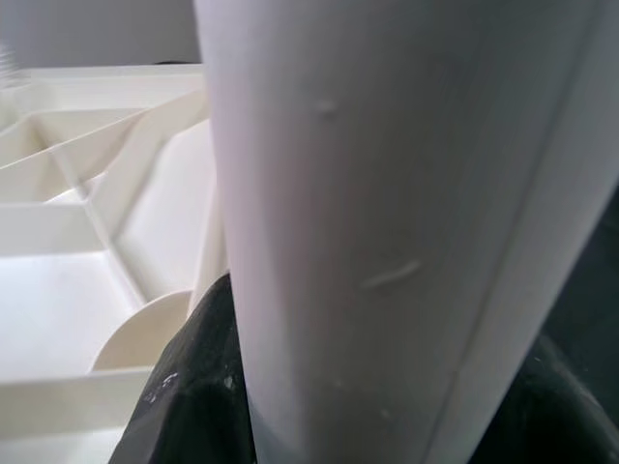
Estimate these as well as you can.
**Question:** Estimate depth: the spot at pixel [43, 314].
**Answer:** About 18.4 cm.

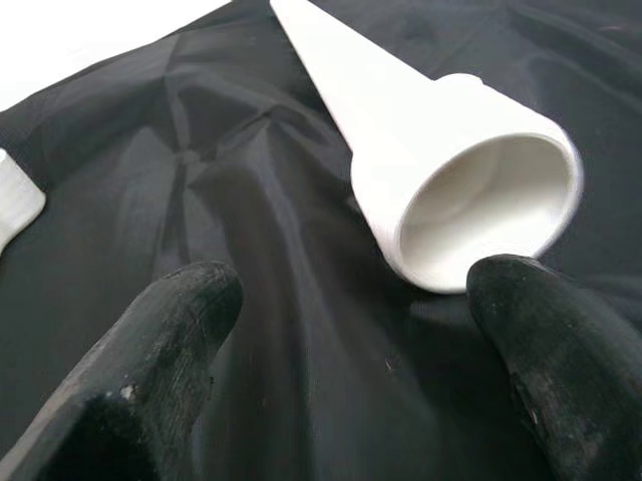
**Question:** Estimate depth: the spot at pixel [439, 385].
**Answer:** About 9.7 cm.

